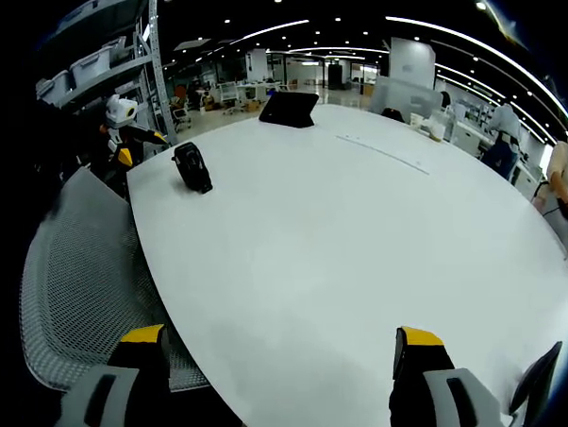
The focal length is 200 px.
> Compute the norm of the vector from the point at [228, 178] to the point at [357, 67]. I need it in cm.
Approx. 619.2 cm
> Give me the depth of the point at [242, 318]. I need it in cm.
Approx. 17.9 cm
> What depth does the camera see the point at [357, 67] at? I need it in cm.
Approx. 437.0 cm
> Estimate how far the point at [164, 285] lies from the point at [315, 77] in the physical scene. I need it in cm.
Approx. 620.5 cm
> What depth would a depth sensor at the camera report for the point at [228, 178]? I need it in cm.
Approx. 38.2 cm
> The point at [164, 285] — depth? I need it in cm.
Approx. 20.4 cm
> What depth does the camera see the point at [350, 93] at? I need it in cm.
Approx. 451.4 cm
